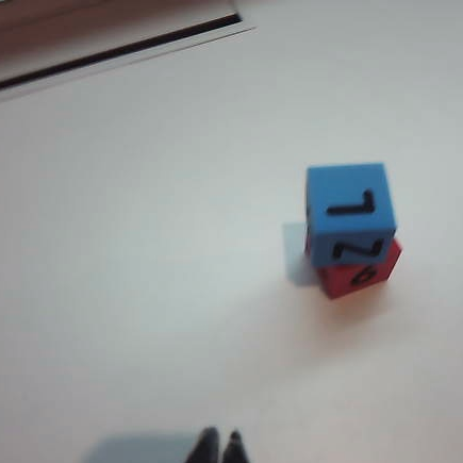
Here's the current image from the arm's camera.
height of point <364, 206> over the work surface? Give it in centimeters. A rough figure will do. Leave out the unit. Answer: 10
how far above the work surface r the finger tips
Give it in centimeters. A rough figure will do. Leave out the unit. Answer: 25
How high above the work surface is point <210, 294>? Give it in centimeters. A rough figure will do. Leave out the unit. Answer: 0
